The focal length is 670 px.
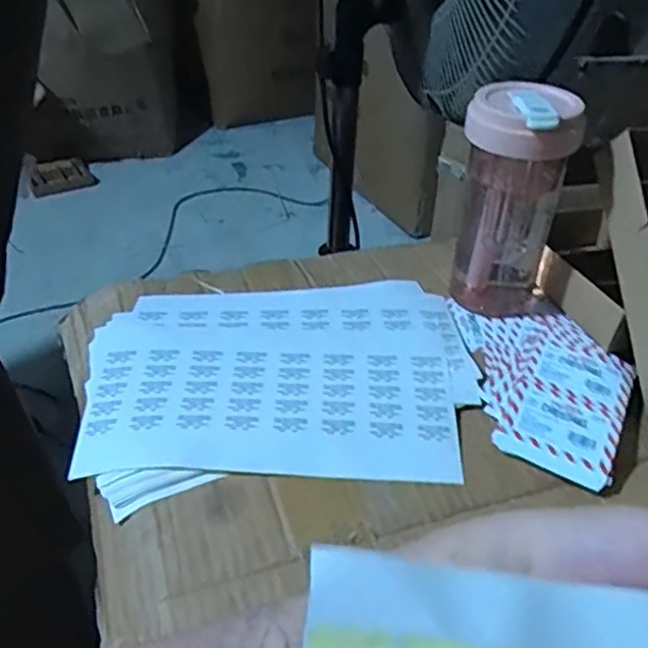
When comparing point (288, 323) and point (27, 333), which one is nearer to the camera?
point (288, 323)

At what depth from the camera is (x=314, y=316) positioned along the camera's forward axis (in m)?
0.546

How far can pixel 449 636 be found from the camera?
0.788 feet

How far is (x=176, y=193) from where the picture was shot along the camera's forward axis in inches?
91.48

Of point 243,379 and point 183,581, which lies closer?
point 183,581

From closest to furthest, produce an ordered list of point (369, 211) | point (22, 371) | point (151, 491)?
point (151, 491) → point (22, 371) → point (369, 211)

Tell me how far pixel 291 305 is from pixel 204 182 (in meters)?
1.941

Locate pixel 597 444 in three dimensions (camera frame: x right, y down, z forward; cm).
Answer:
(18.3, 8.1, 44.6)

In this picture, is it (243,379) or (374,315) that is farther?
(374,315)

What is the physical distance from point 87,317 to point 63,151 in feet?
6.992

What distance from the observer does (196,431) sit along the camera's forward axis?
450 mm

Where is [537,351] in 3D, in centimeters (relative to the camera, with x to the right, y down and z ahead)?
(16.3, 2.1, 50.8)

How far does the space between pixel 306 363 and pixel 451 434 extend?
0.392ft

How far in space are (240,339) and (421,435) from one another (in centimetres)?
16.0

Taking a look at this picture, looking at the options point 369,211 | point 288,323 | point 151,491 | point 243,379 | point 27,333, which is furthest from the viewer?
point 369,211

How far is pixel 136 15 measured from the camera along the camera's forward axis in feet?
8.159

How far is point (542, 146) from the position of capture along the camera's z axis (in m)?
0.469

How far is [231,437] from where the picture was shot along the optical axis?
17.65 inches

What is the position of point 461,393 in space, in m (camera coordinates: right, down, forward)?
(0.099, 0.050, 0.482)

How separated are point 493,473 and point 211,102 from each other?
101.53 inches

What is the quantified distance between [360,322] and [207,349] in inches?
4.93

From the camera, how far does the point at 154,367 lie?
494 millimetres

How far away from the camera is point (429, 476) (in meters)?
0.437
